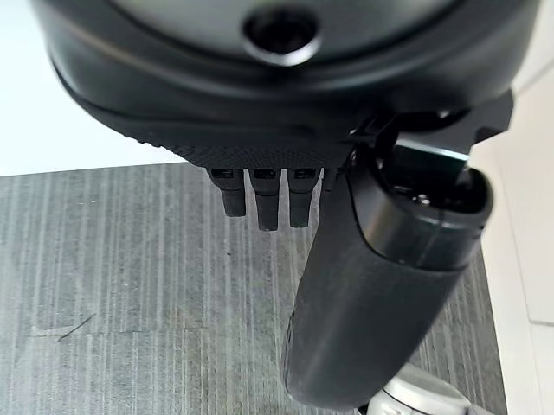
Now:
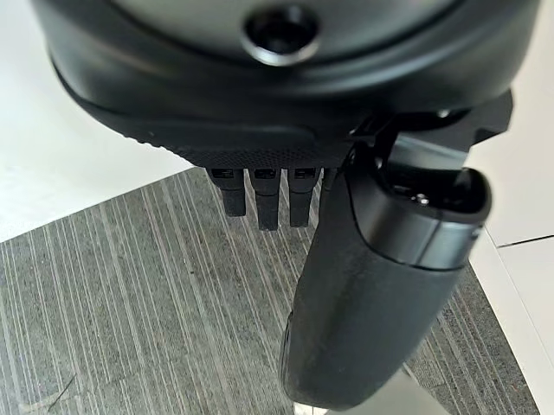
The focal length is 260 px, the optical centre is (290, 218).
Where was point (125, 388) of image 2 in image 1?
[137, 341]
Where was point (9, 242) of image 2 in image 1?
[66, 173]
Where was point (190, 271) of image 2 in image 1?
[226, 252]
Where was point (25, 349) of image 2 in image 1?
[53, 277]
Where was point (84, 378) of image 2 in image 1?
[101, 320]
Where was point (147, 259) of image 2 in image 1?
[191, 229]
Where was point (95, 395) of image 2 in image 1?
[107, 339]
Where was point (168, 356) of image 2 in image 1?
[184, 324]
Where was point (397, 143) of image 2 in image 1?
on the gripper
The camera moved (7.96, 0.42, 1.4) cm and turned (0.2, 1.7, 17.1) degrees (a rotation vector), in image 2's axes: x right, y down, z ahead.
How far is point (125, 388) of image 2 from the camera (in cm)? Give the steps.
Match in image 1: (137, 341)
Lens distortion: small
With the camera's turn undone = (137, 341) rotated by (-0.2, -1.7, -17.1) degrees = (170, 386)
Disparity in x = 170 − 125 = 45 px
Pixels from centre = 170 − 290 = -120 px
Depth = (focal length × move right − pixels from centre × move ahead) / disparity = (260 × 7.96 − (-120) × 1.4) / 45 = (2069.6 − (-168)) / 45 = 2237.6 / 45 = 49.7 cm
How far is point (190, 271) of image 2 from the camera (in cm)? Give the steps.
Match in image 1: (226, 252)
Lens distortion: small
With the camera's turn undone = (226, 252) rotated by (-0.2, -1.7, -17.1) degrees = (231, 272)
Disparity in x = 231 − 190 = 41 px
Pixels from centre = 231 − 290 = -59 px
Depth = (focal length × move right − pixels from centre × move ahead) / disparity = (260 × 7.96 − (-59) × 1.4) / 41 = (2069.6 − (-82.6)) / 41 = 2152.2 / 41 = 52.5 cm
